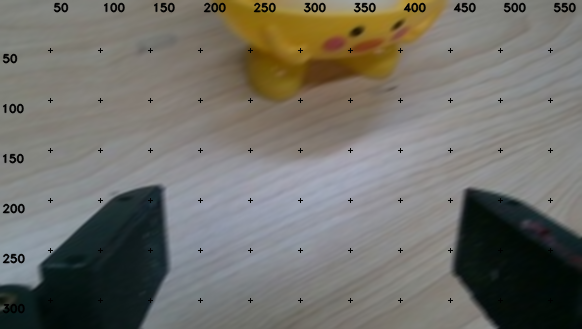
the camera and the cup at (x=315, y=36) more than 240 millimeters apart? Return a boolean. false
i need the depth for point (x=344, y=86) around 225 millimeters
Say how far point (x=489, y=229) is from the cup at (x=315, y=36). around 113 millimeters
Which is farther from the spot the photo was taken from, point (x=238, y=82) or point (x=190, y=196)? point (x=238, y=82)
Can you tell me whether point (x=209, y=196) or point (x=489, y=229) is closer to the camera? point (x=489, y=229)
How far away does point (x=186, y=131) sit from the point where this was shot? around 191 millimeters
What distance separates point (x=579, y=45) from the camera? around 286 millimeters
